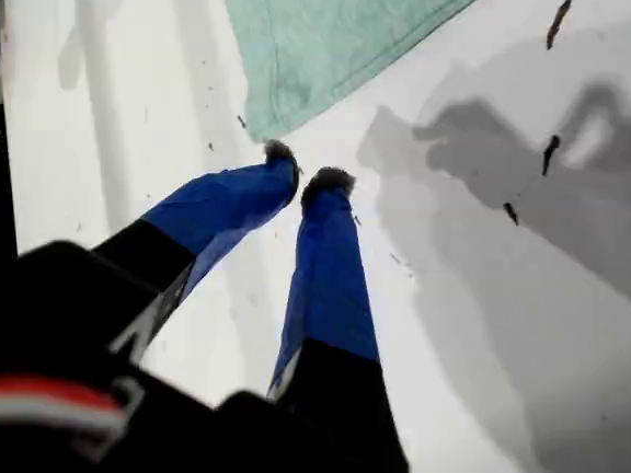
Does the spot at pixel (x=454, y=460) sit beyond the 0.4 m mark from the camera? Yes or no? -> No.
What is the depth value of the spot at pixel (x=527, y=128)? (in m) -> 0.141
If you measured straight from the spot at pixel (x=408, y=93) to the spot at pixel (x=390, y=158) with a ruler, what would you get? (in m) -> 0.021
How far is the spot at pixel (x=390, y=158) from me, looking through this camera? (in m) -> 0.177
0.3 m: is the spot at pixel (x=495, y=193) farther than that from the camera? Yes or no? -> No.
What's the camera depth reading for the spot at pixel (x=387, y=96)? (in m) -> 0.174
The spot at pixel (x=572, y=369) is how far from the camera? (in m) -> 0.144
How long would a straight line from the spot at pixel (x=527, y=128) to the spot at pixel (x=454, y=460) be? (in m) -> 0.110
